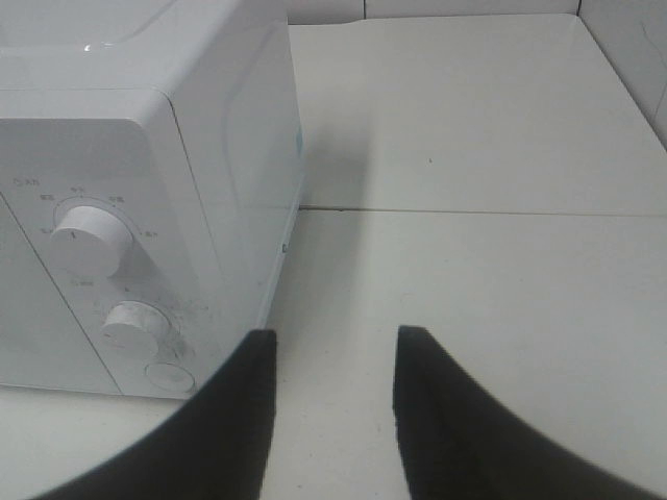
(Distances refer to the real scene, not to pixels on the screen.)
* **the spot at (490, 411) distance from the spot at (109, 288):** 280 mm.
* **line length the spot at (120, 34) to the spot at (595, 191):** 498 mm.
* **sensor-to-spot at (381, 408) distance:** 393 mm.
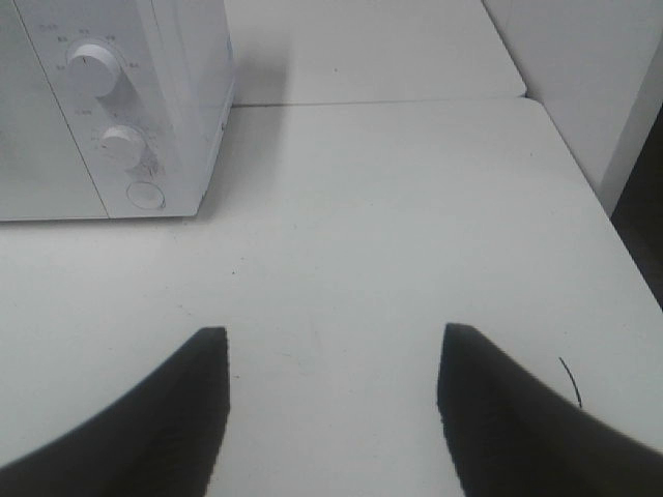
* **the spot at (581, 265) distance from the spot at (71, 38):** 487 mm.
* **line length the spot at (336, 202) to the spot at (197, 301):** 188 mm.
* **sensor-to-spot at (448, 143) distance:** 655 mm.
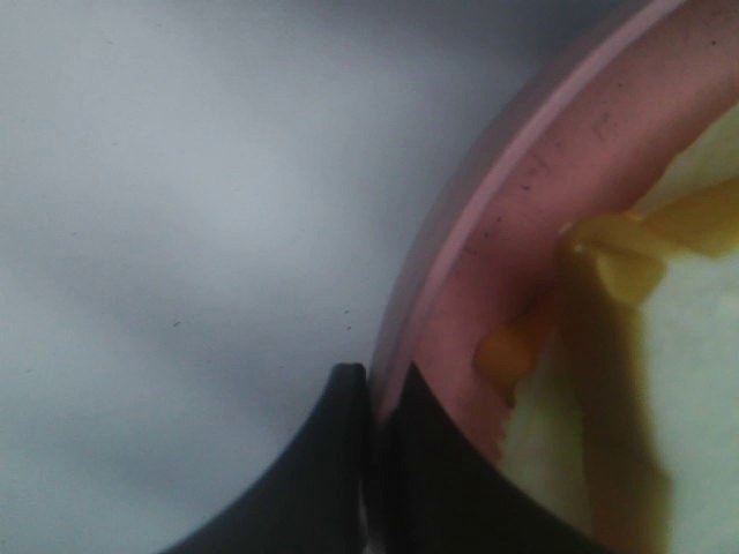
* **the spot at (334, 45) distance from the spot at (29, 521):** 230 mm.
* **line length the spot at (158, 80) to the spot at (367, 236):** 104 mm.
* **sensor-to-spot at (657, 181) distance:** 117 mm.
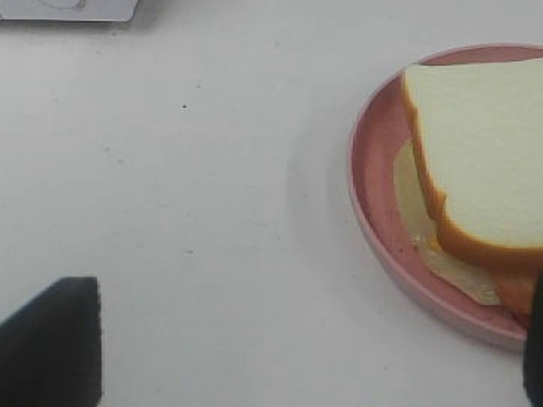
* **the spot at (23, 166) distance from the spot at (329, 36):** 227 mm.
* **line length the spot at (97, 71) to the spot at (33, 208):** 120 mm.
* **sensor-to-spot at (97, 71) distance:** 522 mm.
